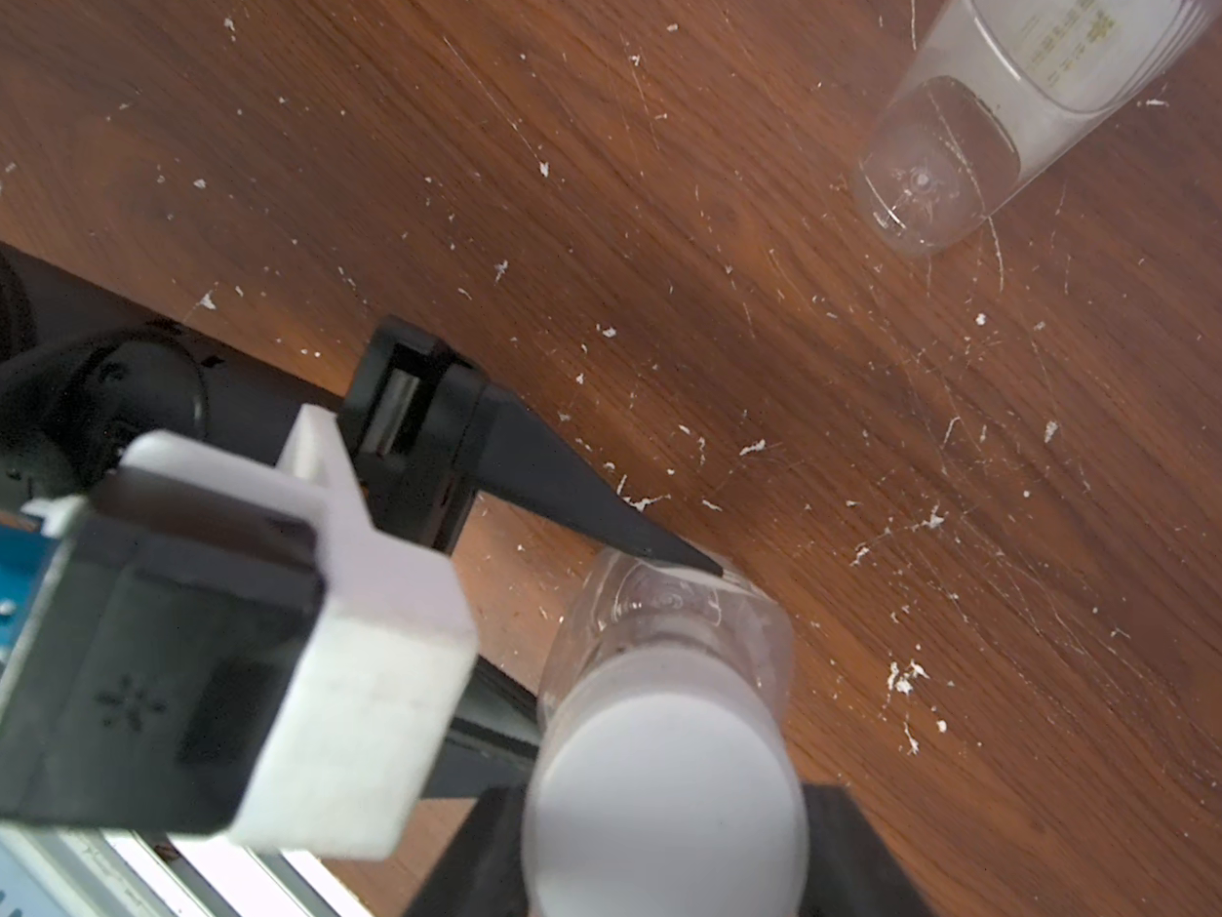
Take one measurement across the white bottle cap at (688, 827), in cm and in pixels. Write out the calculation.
Actual size: about 3.6 cm
Opposite edges: (524, 827), (807, 827)
Apparent size = 807 - 524 = 283 px
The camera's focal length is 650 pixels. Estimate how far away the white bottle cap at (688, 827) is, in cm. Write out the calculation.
Depth = focal length * actual size / apparent size = 650 * 3.6 / 283 = 8.3 cm
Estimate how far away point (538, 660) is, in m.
0.298
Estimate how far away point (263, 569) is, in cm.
7.2
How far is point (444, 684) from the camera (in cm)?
8.1
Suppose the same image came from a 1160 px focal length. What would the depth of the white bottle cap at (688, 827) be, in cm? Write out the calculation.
Depth = focal length * actual size / apparent size = 1160 * 3.6 / 283 = 14.8 cm
